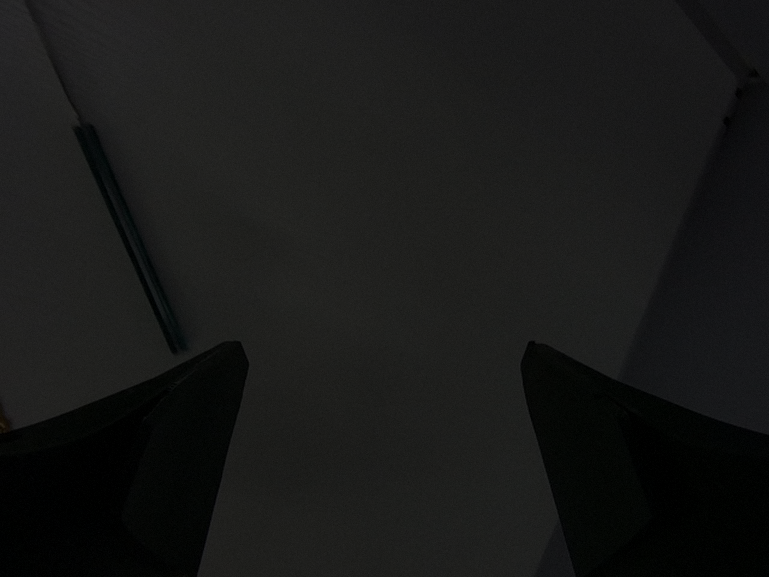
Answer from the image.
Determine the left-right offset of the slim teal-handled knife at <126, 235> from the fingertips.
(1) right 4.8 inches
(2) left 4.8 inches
(2)
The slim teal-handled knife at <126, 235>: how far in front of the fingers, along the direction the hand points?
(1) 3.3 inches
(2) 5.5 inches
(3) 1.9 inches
(1)
